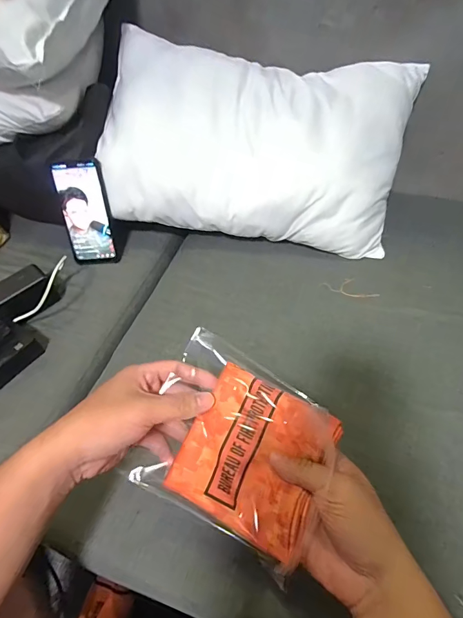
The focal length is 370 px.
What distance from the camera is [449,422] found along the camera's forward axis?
1.389 feet

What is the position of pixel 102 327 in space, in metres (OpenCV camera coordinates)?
(-0.194, 0.028, 0.555)

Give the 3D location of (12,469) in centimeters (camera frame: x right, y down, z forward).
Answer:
(-16.2, 11.8, 27.3)

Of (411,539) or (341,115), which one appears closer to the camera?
(411,539)

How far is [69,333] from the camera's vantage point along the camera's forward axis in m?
0.548

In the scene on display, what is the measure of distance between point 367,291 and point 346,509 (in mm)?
359

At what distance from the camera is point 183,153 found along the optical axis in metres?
0.555

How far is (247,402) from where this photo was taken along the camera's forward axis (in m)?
0.323

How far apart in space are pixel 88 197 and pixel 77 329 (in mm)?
213

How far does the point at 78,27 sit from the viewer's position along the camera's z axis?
0.524 m

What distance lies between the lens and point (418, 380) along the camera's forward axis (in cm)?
45.7

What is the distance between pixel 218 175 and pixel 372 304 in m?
0.298

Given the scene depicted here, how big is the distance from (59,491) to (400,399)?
371mm

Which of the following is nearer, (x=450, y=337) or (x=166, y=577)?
(x=166, y=577)

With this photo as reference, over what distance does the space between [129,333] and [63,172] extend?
0.272m

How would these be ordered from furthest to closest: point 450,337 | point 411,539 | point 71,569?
point 71,569
point 450,337
point 411,539

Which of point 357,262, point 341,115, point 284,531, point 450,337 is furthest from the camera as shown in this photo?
point 357,262

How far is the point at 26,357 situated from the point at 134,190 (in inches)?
11.63

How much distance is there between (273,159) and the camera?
1.770 ft

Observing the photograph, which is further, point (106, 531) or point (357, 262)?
point (357, 262)

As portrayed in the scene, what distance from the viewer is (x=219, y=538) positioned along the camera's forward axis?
0.367 meters

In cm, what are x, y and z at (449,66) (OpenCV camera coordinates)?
(34.0, -37.8, 57.5)

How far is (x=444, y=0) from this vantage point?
1.731ft
